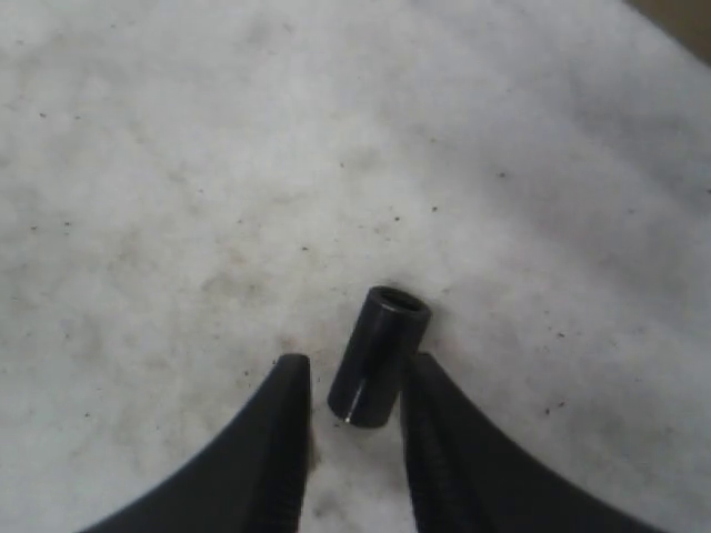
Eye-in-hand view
What's the straight distance from the spot at <603, 213> over to the black sleeve at <380, 350>?
a. 7 cm b. 4 cm
Answer: a
the depth at the black sleeve at <380, 350>?
a. 22 cm b. 14 cm
Answer: b
what's the real distance the spot at <639, 258> to the spot at <594, 323>
a. 2 cm b. 4 cm
Answer: a
Tell me: the spot at <422, 516> or the spot at <594, 323>, which is nearer the camera?
a. the spot at <422, 516> b. the spot at <594, 323>
Answer: a
Is the camera closer to the spot at <639, 258> than to the spot at <464, 511>?
a. Yes b. No
Answer: b
distance from camera to the spot at <88, 82>?
a. 55 cm b. 29 cm c. 15 cm d. 8 cm
Answer: c
At what distance from the camera does the spot at <603, 213> appear?
a. 10 cm b. 21 cm c. 7 cm d. 14 cm
Answer: d
Please tell me the depth of the spot at <57, 492> as seen from the camera.
a. 9 cm b. 17 cm
Answer: b
